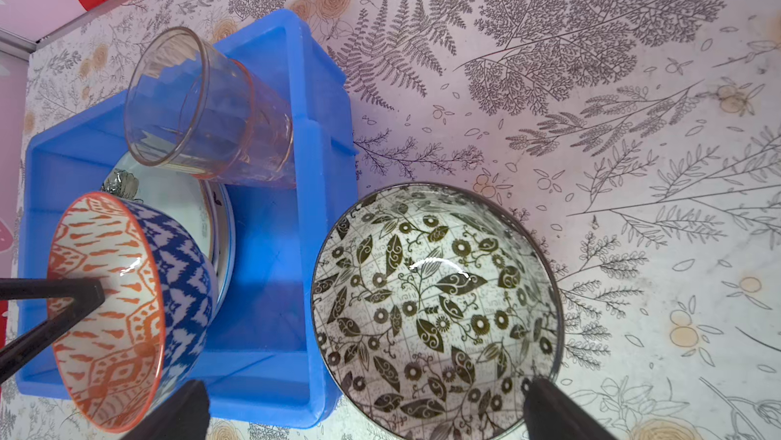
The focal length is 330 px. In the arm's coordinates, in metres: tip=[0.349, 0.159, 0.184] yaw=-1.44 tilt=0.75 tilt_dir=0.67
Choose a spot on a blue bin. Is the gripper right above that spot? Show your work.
Blue bin: pixel (262, 372)
Spot straight below the gripper: (446, 331)
Offset right in the image ≈ -0.142 m
Offset up in the image ≈ -0.039 m
Image right, in the arm's axes = (cos(yaw), sin(yaw)) = (cos(-1.44), sin(-1.44)) = (0.130, -0.991)
Image up, in the arm's axes = (-sin(yaw), cos(yaw)) = (0.991, 0.130)
Move = offset right × image right + offset up × image up = -0.142 × (0.130, -0.991) + (-0.039) × (0.991, 0.130) = (-0.057, 0.136) m
New position = tip + move = (0.349, 0.159) + (-0.057, 0.136) = (0.292, 0.295) m
Length of the move = √((-0.057)² + 0.136²) = 0.147 m
Lined up (within 0.02 m)? 0.147 ≥ 0.02, so no
